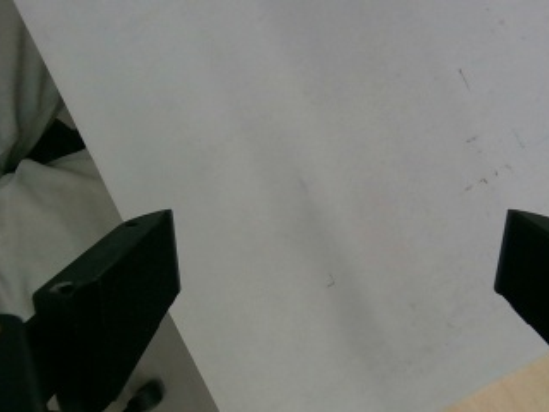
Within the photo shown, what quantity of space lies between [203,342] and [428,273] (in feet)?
0.495

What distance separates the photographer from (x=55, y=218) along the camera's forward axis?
38.3 cm

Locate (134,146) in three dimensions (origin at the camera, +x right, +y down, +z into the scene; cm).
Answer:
(-9.0, -3.8, 24.8)

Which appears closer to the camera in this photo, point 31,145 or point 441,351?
point 441,351

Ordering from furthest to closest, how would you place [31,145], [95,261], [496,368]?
[31,145] > [496,368] > [95,261]

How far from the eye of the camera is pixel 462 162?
23.2cm

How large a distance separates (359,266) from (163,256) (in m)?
0.166

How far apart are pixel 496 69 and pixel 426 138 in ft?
0.213

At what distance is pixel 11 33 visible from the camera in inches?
15.95

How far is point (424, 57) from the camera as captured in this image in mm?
235

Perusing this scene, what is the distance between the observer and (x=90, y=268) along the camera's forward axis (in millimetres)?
72

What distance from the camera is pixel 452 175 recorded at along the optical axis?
0.232m

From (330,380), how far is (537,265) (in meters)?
0.185

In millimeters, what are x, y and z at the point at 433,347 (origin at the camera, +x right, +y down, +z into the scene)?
(102, 91, 232)

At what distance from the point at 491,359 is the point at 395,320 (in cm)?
6.7

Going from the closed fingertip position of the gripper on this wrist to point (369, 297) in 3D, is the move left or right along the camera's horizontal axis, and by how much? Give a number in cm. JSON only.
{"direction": "right", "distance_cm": 4.4}

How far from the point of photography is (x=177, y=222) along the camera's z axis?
0.805ft

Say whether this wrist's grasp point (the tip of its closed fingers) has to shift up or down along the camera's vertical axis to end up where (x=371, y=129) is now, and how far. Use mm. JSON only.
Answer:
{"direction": "up", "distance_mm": 56}

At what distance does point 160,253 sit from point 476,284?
0.698 feet

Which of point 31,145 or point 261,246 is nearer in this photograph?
point 261,246

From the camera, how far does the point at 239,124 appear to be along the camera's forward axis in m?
0.243

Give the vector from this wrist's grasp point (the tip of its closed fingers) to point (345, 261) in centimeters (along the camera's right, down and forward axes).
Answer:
(2.8, 2.9, 12.5)

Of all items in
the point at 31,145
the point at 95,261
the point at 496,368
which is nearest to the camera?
the point at 95,261

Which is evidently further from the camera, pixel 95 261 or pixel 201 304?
pixel 201 304

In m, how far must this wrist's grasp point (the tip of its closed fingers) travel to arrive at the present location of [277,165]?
0.134

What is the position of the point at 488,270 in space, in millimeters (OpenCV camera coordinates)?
(138, 42, 230)

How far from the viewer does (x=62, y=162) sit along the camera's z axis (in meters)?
0.432
